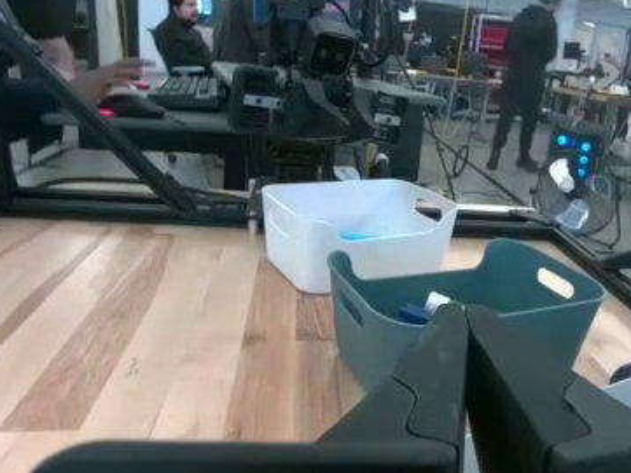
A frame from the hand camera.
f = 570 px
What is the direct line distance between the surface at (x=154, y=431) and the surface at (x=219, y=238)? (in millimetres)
Close to 362 millimeters.
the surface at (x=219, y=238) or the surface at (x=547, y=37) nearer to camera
That's the surface at (x=219, y=238).
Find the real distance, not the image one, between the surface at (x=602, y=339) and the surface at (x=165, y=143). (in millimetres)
~853 millimeters
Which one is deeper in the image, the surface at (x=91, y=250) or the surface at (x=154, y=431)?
The surface at (x=91, y=250), by depth.
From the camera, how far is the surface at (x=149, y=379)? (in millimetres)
429 millimeters.
